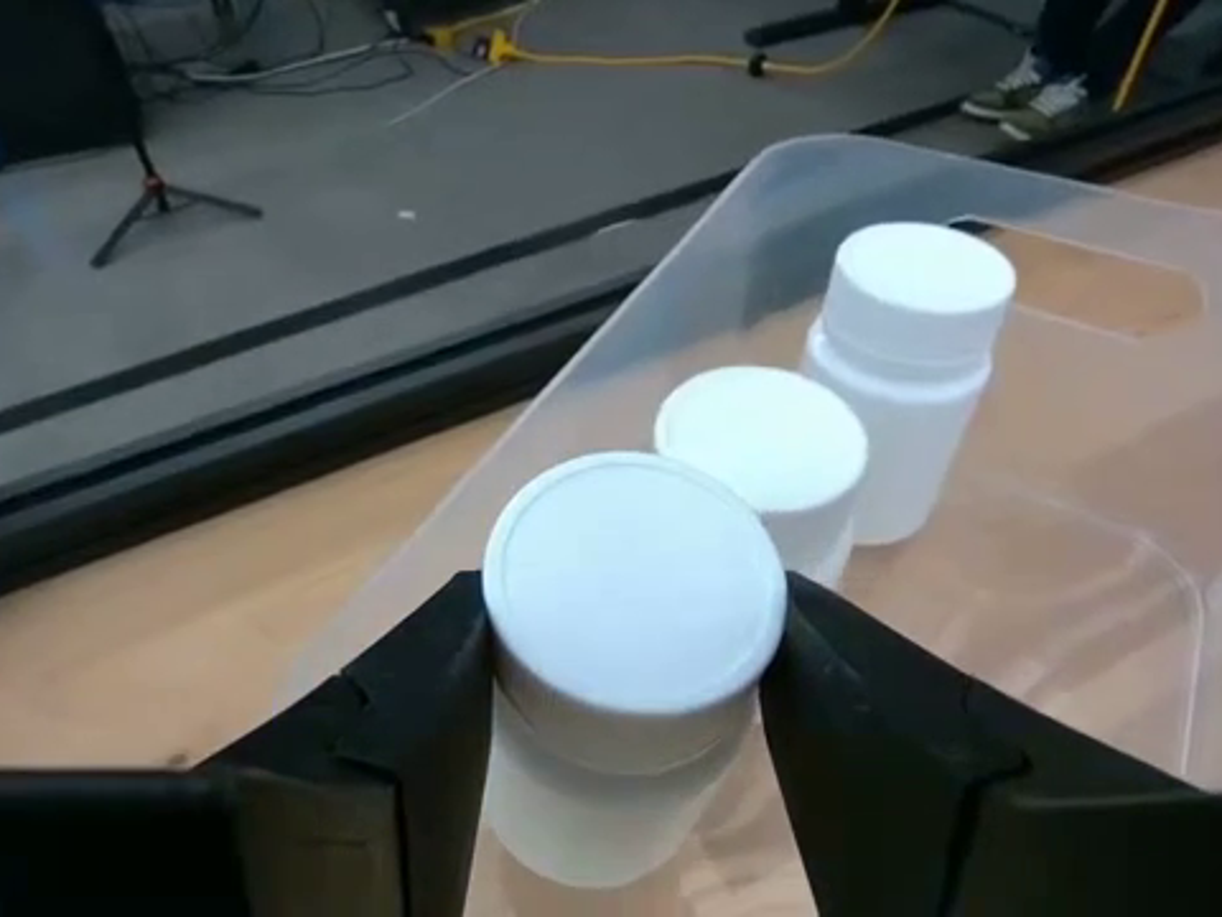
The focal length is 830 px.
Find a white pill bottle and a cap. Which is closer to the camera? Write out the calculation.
White pill bottle: pixel (920, 289), depth ~ 16.2 cm
Cap: pixel (632, 571), depth ~ 9.2 cm
Compare the depths: 9.2 < 16.2
Closer: cap
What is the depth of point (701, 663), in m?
0.087
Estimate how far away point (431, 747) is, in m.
0.068
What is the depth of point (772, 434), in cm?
13.5
